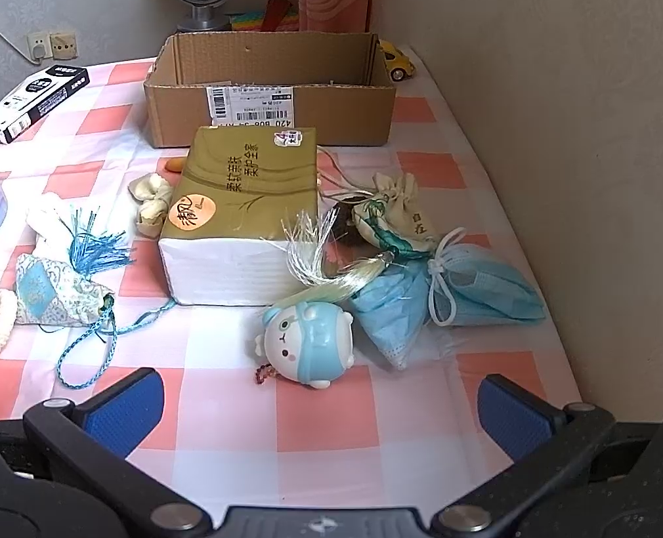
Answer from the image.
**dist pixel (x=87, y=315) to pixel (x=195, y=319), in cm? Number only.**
7.2

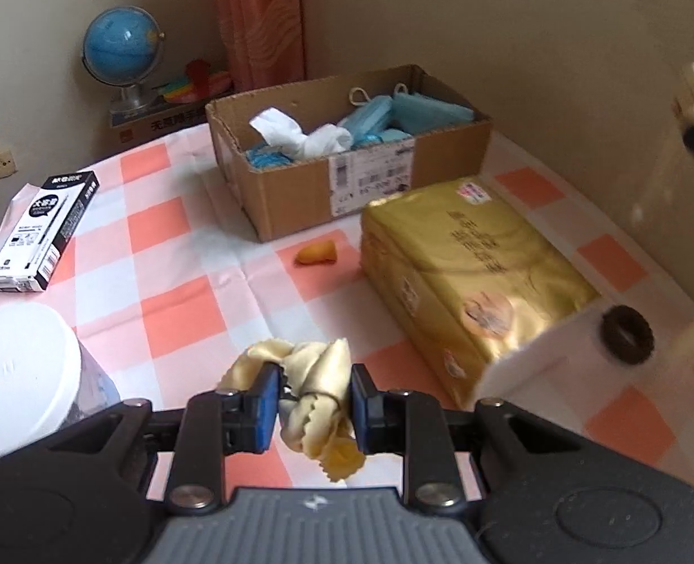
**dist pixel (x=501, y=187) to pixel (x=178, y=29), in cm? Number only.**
106.7

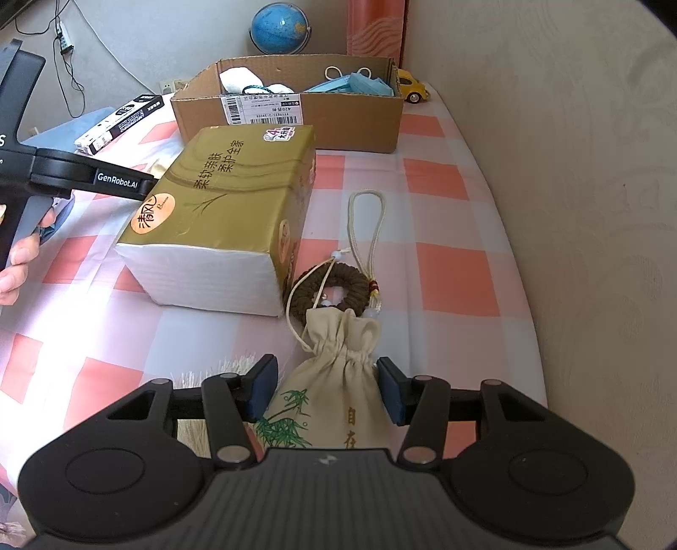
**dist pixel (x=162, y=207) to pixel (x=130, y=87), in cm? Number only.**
150.9

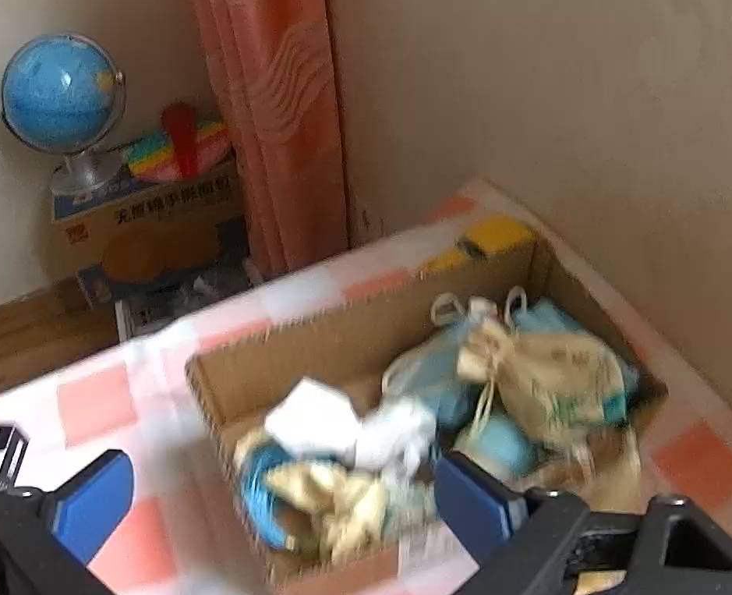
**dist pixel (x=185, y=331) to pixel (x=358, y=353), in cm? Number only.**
14.1

